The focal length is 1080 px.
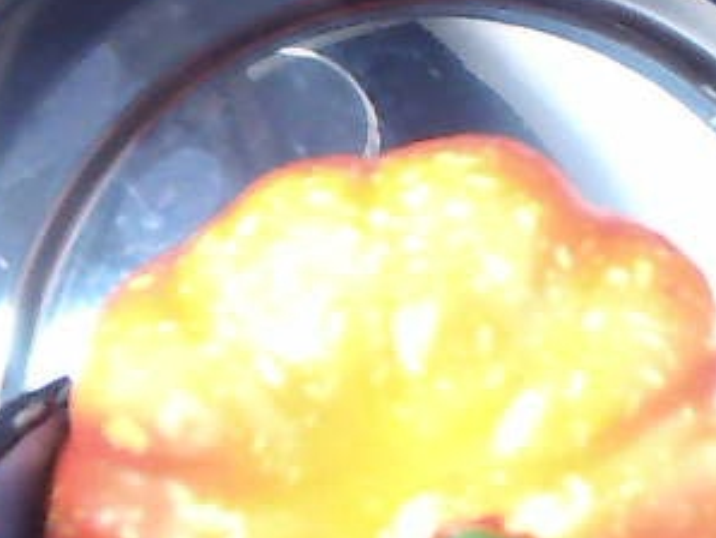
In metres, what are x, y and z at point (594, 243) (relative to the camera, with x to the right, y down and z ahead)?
(0.024, -0.003, 0.109)

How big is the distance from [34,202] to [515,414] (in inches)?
3.95

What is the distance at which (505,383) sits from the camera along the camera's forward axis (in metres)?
0.101

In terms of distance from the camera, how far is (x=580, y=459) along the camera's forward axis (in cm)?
10.1

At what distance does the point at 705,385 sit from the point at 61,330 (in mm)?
108

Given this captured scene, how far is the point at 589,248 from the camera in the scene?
0.109 metres

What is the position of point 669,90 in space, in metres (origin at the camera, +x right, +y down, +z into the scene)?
(0.052, -0.030, 0.179)

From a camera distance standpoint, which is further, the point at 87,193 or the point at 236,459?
the point at 87,193

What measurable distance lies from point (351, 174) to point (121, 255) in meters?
0.080

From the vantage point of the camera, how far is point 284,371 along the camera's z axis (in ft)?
0.329

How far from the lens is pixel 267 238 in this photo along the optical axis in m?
0.105

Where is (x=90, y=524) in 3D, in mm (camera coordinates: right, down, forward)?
(-25, 24, 105)

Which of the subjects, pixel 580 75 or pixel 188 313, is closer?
pixel 188 313

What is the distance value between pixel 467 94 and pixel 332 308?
91mm

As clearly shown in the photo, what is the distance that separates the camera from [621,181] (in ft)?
0.589

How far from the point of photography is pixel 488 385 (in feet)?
0.331

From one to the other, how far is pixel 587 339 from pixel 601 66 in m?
0.090

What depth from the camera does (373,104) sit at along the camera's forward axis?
182mm

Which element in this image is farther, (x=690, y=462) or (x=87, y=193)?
(x=87, y=193)

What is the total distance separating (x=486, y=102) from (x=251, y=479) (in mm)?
99

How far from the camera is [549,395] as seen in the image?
101mm
